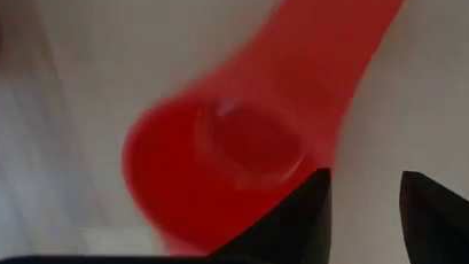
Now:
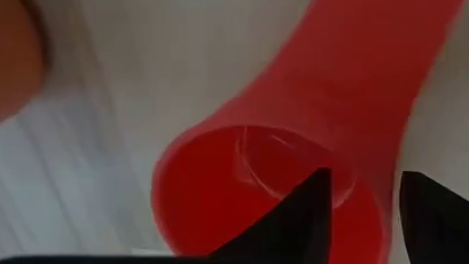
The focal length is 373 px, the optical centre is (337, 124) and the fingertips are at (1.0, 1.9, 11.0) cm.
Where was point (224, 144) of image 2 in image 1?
[187, 119]
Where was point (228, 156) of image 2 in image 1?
[190, 133]
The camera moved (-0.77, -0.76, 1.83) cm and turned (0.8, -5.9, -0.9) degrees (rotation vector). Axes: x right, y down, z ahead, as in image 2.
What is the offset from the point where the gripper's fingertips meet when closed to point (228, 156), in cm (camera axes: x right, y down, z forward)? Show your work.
Match in image 1: (190, 133)
Lens distortion: small
With the camera's turn undone = (190, 133) rotated by (-0.8, 5.9, 0.9) degrees = (233, 136)
Shift in y = 136 - 156 = -20 px
Pixels from centre = 136 - 124 = 12 px
Depth = (focal length * move down - pixels from centre * move ahead) / shift = (373 * (-0.76) - 12 * 1.83) / (-20) = (-283.48 - 21.96) / (-20) = -305.44 / (-20) = 15.3 cm
Right of the camera = (x - centre x) * depth / focal length = (228 - 337) * 15.3 / 373 = -4.5 cm
Down from the camera = (y - centre y) * depth / focal length = (156 - 124) * 15.3 / 373 = 1.3 cm
Offset = (right, down, depth) - fingertips = (-4.5, 1.3, 15.3) - (1.0, 1.9, 11.0) = (-5.5, -0.6, 4.3) cm
Would closing now pinch that exact spot? no
